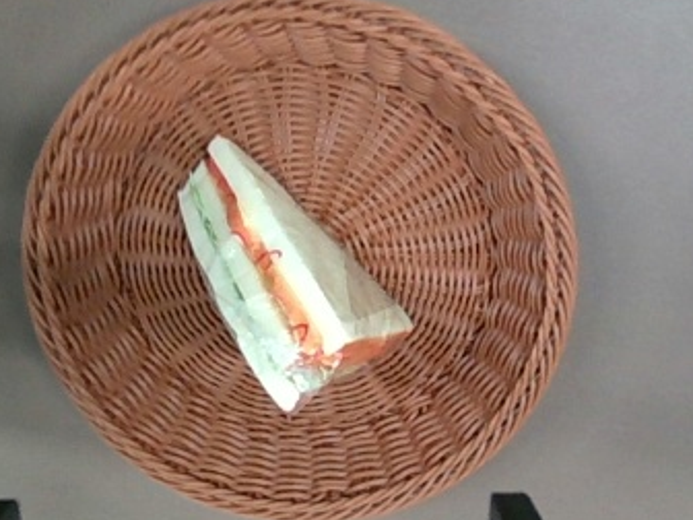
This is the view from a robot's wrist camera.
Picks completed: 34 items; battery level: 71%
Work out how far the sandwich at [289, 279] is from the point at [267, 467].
15.4 cm
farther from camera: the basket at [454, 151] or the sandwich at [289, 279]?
the basket
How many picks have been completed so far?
34 items have been picked so far.
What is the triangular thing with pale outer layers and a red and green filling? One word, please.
Sandwich
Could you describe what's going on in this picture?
A wrapped triangular sandwich lies in a round brown woven basket on a plain grey surface. Two dark gripper tips are just visible at the bottom edge of the view.
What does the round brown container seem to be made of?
It seems to be made of woven wicker or a wicker-like material.
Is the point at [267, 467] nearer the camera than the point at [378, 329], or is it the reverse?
the point at [378, 329]
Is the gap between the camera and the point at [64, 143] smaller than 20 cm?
no
